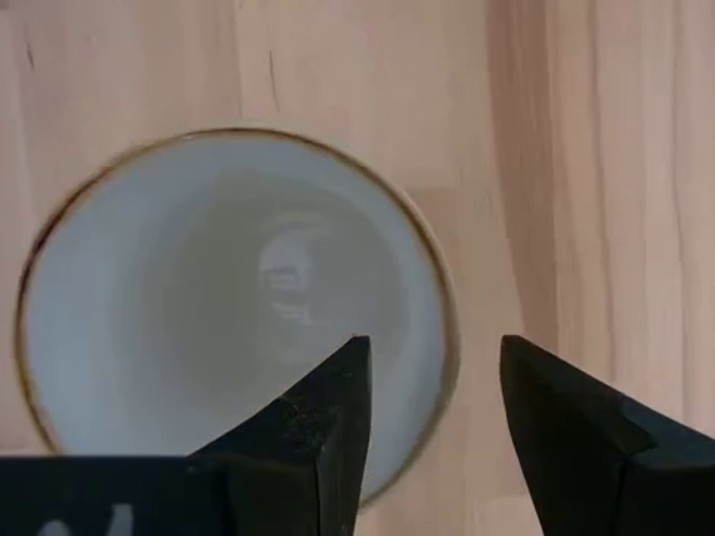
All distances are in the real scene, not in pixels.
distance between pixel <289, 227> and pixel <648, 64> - 18.4 centimeters
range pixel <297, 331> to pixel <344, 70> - 11.9 centimeters
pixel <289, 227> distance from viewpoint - 22.1 centimeters
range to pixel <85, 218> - 21.9 centimeters
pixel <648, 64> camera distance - 21.7 centimeters
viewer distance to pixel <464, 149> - 22.0 centimeters
